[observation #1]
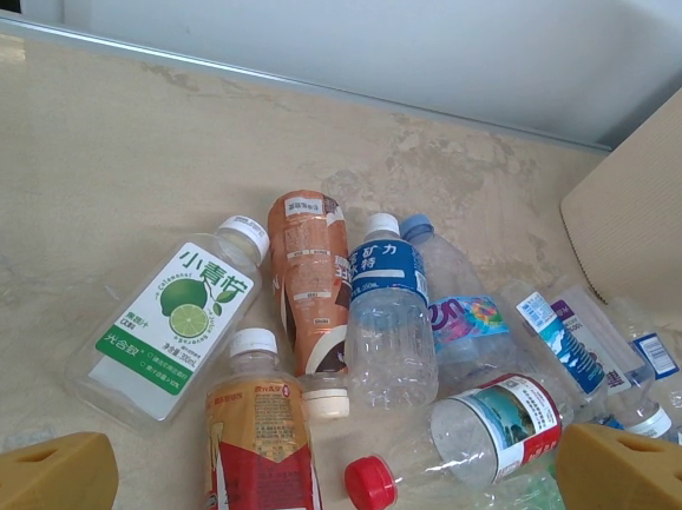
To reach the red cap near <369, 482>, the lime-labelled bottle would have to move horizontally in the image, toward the right.
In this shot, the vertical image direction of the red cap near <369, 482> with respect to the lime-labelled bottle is down.
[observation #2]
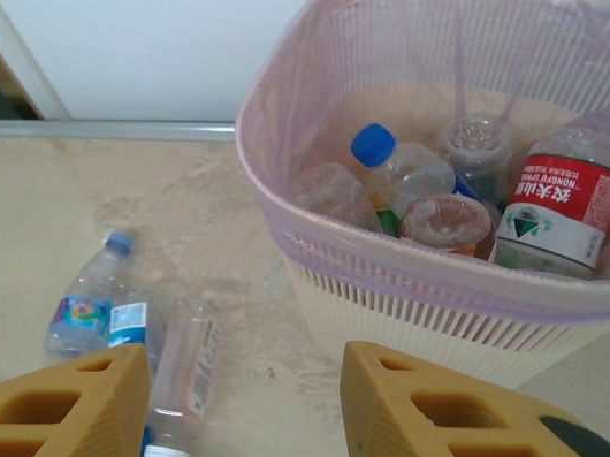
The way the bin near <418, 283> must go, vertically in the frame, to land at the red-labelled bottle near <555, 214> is up.
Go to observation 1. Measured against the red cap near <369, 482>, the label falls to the left in the image.
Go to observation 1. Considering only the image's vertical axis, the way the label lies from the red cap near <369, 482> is up.
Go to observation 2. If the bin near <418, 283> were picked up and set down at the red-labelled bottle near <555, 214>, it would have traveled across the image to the right.
